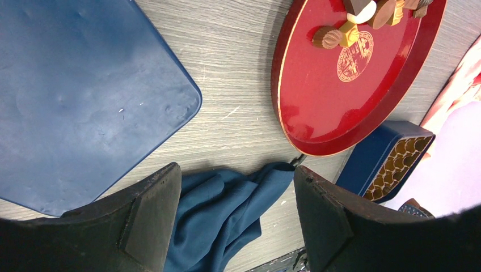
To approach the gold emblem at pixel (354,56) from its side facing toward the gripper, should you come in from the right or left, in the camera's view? left
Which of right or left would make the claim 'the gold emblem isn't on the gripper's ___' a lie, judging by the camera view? right
